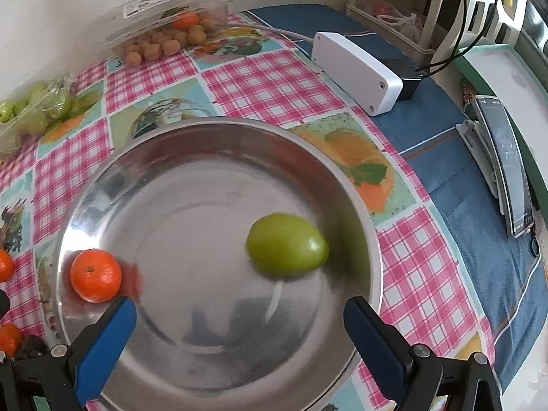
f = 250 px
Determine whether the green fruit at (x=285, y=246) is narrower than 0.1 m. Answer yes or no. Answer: yes
